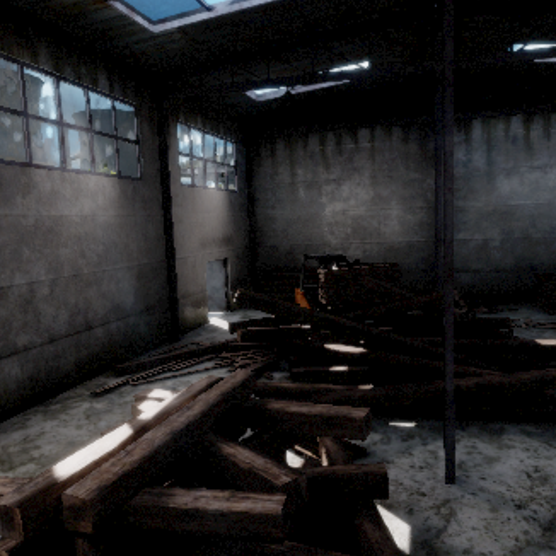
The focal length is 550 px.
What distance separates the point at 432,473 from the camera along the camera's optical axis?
7.41 meters

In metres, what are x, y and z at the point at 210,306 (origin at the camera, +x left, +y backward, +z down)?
(2.76, -22.26, 1.16)

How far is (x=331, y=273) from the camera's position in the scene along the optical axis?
1595 cm

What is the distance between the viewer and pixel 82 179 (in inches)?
503

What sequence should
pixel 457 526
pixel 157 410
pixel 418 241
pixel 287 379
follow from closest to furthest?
1. pixel 157 410
2. pixel 457 526
3. pixel 287 379
4. pixel 418 241

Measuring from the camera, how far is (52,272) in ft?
38.3

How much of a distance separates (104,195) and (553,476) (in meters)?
11.3

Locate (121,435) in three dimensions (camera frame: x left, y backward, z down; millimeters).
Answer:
(1262, -4383, 1275)

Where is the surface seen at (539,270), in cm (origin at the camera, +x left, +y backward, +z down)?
(-1033, -2146, -29)

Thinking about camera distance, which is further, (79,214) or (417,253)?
(417,253)

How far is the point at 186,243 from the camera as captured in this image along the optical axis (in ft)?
59.5

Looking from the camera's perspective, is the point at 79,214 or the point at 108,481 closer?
the point at 108,481

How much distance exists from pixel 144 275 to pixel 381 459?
9560mm

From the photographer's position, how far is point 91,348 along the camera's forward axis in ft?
42.5

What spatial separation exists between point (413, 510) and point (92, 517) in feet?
14.2

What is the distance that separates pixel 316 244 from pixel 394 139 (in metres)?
5.41

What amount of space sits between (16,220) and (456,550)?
31.1 ft

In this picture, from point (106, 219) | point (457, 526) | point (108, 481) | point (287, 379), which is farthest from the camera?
point (106, 219)

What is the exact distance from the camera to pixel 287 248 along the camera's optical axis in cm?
2411

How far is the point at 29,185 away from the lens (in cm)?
1111

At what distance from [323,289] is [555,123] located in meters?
12.0

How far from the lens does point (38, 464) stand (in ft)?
27.2

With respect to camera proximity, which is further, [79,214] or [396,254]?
[396,254]
